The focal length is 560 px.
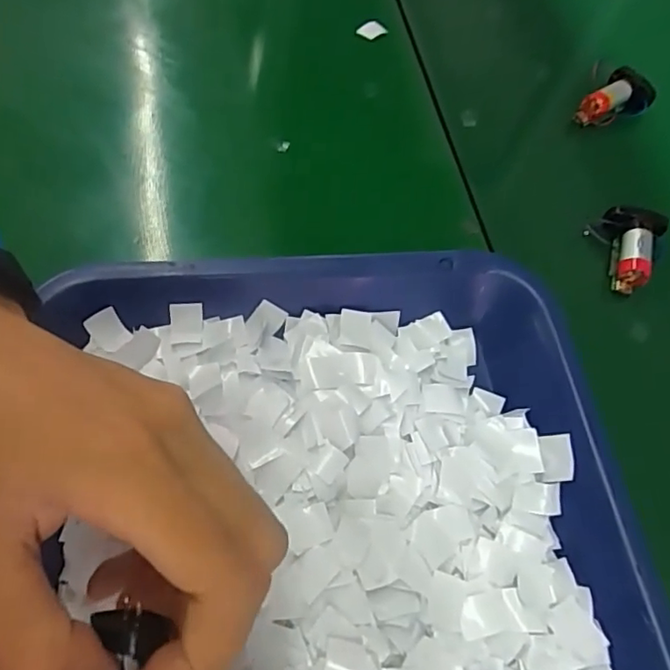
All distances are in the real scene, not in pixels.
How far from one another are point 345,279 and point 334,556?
0.124m

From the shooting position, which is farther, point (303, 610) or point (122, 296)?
point (122, 296)

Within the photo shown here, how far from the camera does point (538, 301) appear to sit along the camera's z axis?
280mm

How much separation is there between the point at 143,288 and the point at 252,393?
0.070 metres

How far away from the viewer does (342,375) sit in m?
0.263

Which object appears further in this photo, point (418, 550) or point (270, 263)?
point (270, 263)

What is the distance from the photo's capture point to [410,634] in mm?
227

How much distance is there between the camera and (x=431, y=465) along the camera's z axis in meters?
0.255

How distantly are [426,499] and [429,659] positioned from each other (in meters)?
0.060

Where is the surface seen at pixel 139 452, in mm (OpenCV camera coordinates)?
(-48, 29, 136)

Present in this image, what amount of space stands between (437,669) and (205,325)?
0.559 feet

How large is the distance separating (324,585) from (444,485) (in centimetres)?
6.6

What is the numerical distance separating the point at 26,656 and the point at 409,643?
0.143 metres

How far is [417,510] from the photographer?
248 millimetres

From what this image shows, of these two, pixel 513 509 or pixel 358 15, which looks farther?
pixel 358 15

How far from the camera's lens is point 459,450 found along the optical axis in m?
0.259

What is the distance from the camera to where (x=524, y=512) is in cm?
25.2

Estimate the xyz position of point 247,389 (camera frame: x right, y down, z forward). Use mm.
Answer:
(-39, 24, 252)

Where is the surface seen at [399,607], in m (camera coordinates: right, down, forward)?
(0.025, 0.108, 0.230)

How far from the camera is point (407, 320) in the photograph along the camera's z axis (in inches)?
11.46

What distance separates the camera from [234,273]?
26.0 cm

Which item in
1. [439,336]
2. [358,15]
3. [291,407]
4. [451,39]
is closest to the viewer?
[291,407]

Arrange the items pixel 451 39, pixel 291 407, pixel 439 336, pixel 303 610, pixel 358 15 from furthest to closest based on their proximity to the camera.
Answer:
pixel 451 39, pixel 358 15, pixel 439 336, pixel 291 407, pixel 303 610
